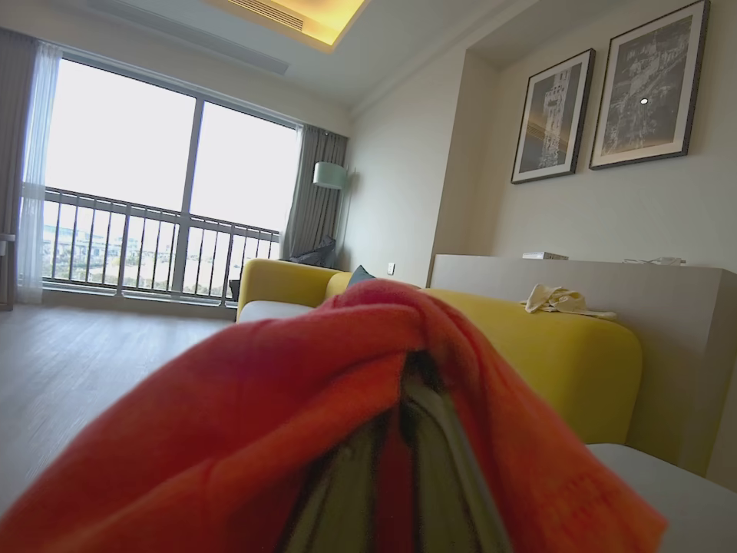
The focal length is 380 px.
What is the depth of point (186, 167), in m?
3.19
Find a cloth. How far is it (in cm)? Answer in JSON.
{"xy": [552, 298], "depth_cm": 120.5}
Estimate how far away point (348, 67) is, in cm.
295.2
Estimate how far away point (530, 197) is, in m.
1.91
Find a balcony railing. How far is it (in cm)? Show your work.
Position in the image: (122, 246)
Endpoints: (149, 292), (164, 208)
Size in pixels = √((164 − 149)² + (292 − 208)²) = 85 px
Physical size ≈ 71.1 cm
Depth = focal length × physical size / size in pixels = 380 × 71.1 / 85 = 317.9 cm
